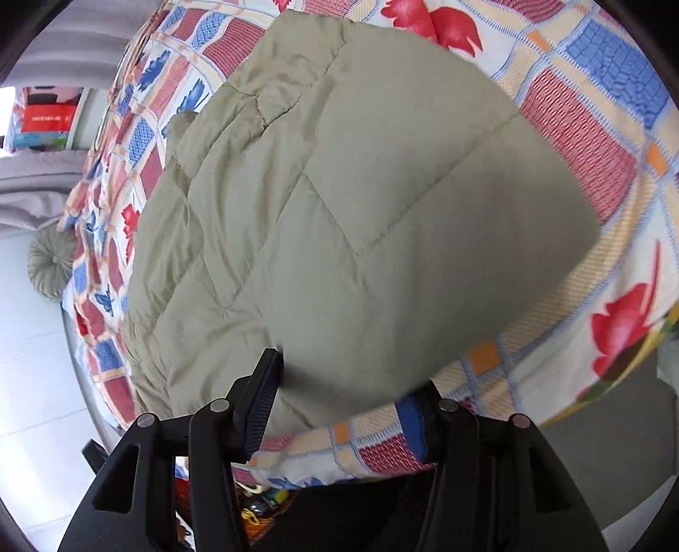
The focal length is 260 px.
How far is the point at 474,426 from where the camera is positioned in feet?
0.211

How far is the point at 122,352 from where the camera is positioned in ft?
1.904

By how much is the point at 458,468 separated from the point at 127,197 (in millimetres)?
681

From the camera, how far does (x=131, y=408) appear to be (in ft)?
1.790

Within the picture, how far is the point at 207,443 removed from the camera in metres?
0.059

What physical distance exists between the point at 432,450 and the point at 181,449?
0.081 meters

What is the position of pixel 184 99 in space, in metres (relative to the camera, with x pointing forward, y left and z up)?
(0.311, 0.261, 0.338)

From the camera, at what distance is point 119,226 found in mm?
467

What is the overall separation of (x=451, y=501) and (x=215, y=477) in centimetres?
5.6

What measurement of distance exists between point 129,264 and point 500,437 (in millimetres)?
660

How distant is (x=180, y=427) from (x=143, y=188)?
1.808 feet

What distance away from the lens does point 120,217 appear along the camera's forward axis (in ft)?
1.501

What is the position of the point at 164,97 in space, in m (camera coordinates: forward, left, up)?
(0.338, 0.344, 0.394)

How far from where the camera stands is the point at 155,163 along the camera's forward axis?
1.248 feet

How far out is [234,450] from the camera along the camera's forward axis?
0.210 feet

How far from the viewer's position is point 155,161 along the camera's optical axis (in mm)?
379

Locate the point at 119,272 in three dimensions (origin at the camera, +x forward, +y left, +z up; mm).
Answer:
(488, 526, 45)
